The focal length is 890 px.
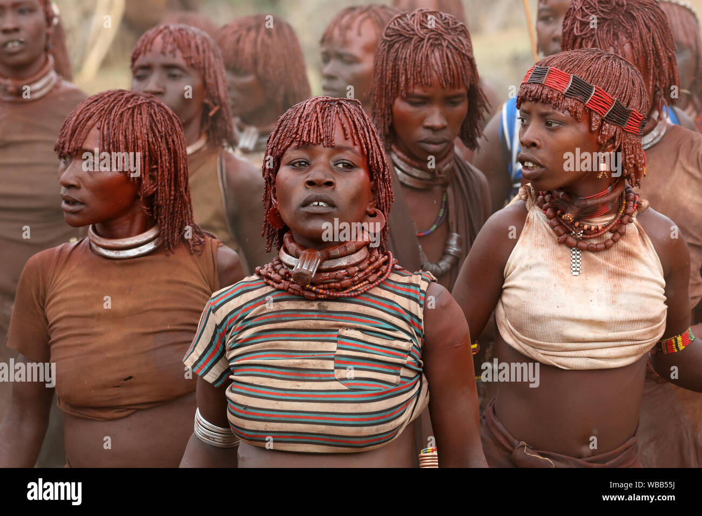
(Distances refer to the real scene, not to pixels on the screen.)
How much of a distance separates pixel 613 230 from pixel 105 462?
189cm

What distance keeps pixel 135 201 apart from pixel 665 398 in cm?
220

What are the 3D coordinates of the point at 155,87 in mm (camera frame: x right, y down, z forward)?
(-992, -863, 4512)

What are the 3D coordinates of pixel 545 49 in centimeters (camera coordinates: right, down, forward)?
(109, -118, 502)

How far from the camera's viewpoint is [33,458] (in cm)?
316

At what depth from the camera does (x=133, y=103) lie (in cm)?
323

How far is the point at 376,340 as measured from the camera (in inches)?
94.8

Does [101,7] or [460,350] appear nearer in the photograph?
[460,350]

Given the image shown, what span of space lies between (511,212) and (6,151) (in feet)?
9.84

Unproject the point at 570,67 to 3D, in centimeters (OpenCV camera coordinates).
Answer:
(70, -61, 285)

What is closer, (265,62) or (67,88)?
(67,88)

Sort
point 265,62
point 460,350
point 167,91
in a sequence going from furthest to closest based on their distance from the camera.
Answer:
point 265,62 → point 167,91 → point 460,350

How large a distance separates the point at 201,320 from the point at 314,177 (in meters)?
0.54

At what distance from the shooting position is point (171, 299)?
3.19m

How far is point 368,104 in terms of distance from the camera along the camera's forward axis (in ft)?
18.1

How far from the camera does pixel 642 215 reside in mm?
2971

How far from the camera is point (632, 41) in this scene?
3527 millimetres

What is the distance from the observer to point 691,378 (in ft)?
10.3

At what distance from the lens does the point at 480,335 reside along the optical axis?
12.6 ft

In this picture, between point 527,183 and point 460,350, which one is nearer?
point 460,350

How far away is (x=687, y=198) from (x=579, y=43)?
81cm

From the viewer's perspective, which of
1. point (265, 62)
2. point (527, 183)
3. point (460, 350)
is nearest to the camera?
point (460, 350)

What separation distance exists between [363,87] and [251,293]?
3284 mm
